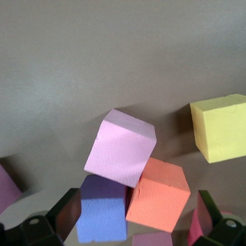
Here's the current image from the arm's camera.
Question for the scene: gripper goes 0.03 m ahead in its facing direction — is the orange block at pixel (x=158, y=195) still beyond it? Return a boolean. true
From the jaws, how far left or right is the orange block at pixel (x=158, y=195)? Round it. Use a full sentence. To be in line with the orange block at pixel (x=158, y=195), the fingertips should slide 0.02 m to the right.
